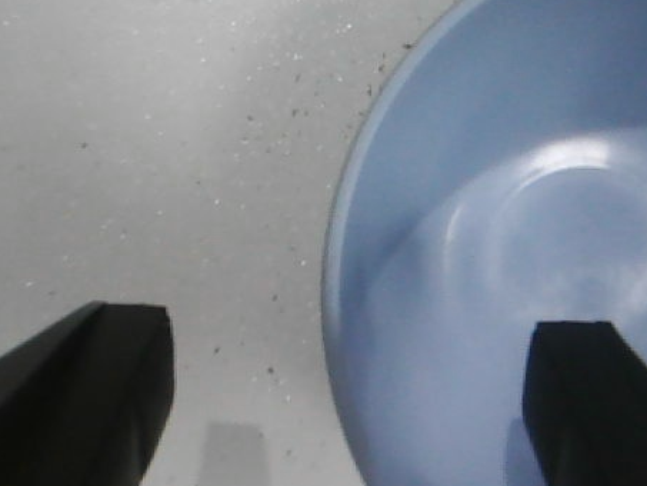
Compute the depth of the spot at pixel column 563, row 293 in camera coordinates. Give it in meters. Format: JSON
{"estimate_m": 0.181}

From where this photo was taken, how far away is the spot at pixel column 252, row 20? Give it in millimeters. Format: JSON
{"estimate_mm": 185}

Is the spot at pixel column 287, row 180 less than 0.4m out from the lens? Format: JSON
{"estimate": true}

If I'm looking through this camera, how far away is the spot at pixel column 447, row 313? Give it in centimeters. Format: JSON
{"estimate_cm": 17.8}

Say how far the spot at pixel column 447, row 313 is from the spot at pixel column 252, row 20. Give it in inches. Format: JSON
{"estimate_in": 3.6}

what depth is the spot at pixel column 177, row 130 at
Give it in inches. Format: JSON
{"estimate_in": 7.3}

